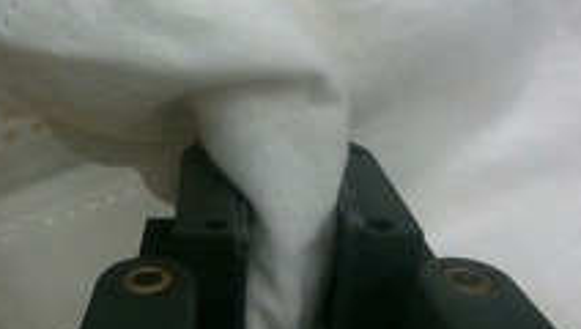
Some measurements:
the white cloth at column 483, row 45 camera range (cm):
13.9
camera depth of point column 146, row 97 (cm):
8.8
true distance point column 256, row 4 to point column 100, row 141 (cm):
4.1
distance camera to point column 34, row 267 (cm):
27.7
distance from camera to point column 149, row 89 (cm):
8.7
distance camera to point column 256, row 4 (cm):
8.5
